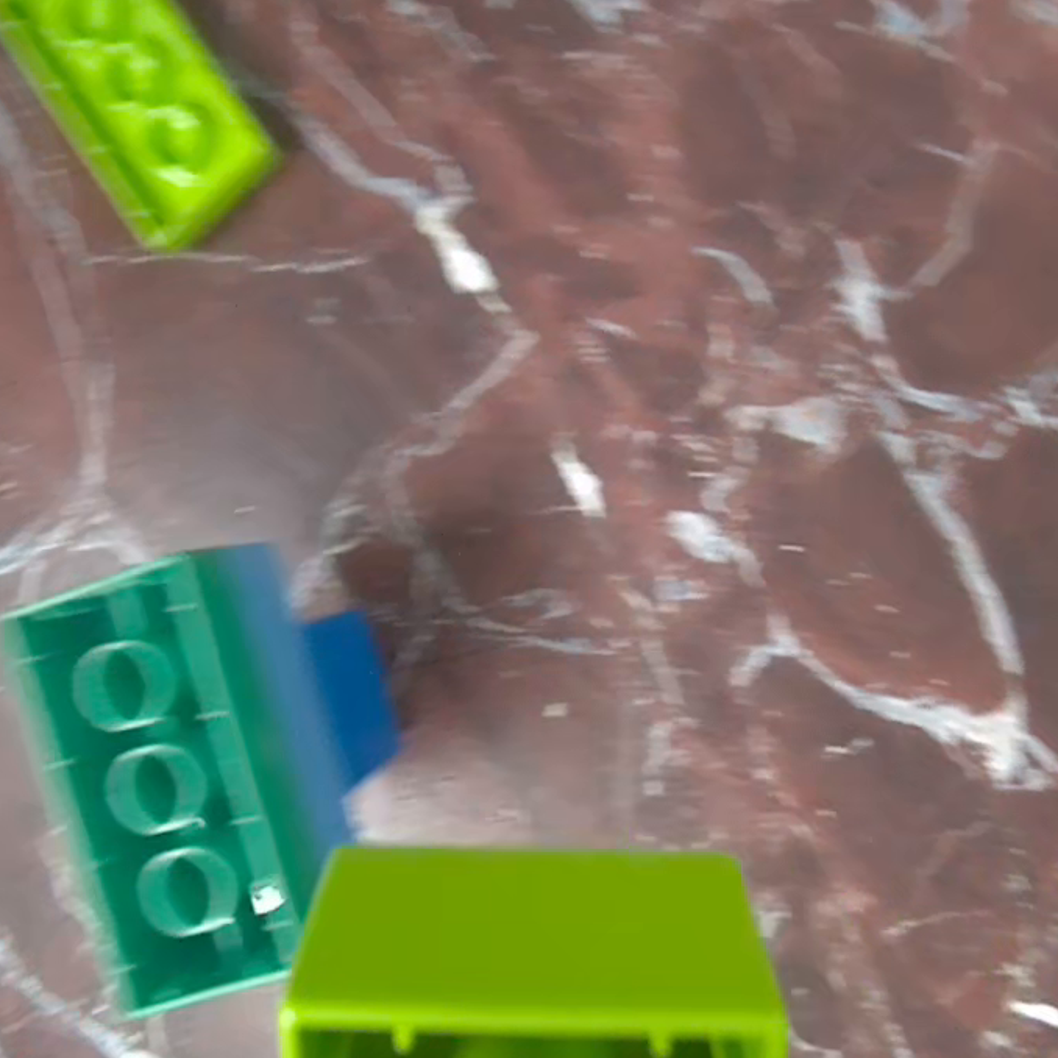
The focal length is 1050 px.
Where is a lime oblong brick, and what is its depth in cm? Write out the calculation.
Pixel: (89, 22)
Endpoints: (59, 123), (194, 30)
Size in pixels = sqrt((194 - 59)^2 + (123 - 30)^2) = 164 px
Real size ≈ 3.5 cm
Distance = focal length * real size / size in pixels = 1050 * 3.5 / 164 = 22.4 cm
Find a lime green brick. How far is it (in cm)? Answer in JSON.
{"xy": [536, 1030], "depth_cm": 6.5}
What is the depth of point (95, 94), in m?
0.233
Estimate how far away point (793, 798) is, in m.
0.228
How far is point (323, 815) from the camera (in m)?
0.180
